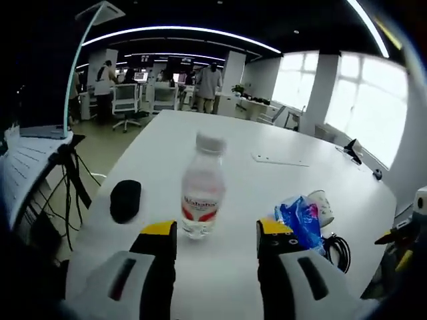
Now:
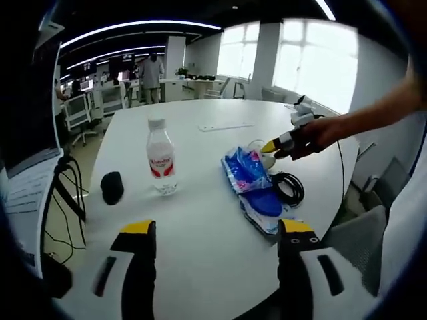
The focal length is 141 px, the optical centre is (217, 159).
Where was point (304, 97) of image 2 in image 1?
[355, 141]
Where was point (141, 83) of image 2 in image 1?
[196, 90]
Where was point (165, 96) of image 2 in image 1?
[217, 109]
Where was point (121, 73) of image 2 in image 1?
[177, 75]
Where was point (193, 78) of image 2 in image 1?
[248, 98]
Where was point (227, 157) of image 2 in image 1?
[283, 205]
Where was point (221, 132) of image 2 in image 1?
[276, 167]
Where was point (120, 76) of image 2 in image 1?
[176, 77]
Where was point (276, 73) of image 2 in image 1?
[330, 110]
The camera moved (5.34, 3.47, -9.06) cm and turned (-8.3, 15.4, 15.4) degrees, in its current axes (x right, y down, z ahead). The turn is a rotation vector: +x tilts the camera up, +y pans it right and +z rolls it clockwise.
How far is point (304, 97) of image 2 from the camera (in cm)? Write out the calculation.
Same point in image 1: (355, 141)
Lens distortion: too large to triangulate
Depth by eye ≈ 149.4 cm
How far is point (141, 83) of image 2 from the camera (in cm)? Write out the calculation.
Same point in image 1: (196, 90)
Lens distortion: too large to triangulate
Depth by eye ≈ 223.1 cm
